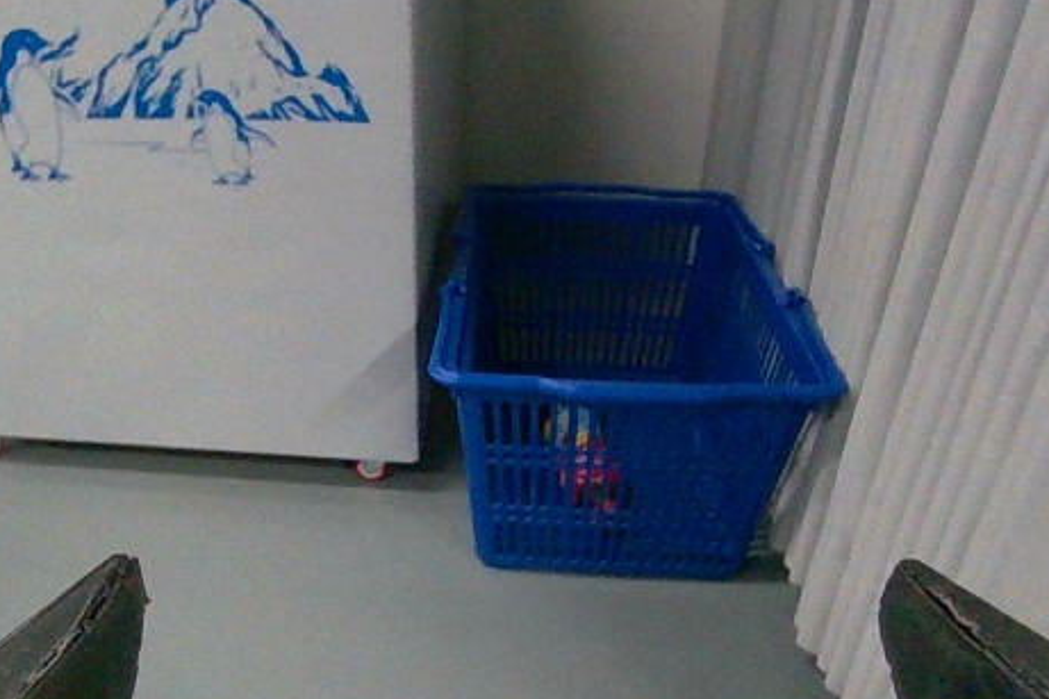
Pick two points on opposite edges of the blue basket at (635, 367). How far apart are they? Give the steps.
Actual size ~ 32.9 cm
Edge pixels: (433, 375), (844, 388)
Apparent size = sqrt((844 - 433)**2 + (388 - 375)**2) = 411 px
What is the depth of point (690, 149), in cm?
116.5
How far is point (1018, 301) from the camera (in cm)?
48.6
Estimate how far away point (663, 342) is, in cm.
112.5
